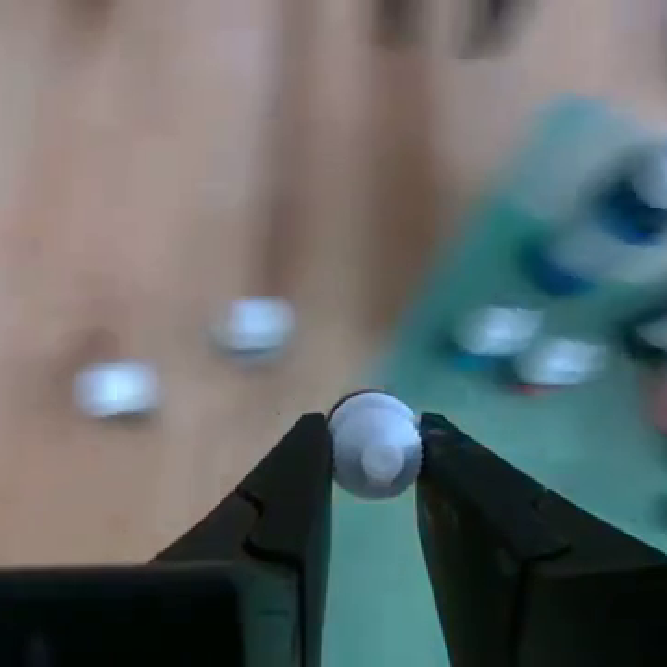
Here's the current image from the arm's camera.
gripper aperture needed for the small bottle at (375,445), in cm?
approximately 1.4 cm
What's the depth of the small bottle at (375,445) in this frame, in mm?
approximately 93 mm
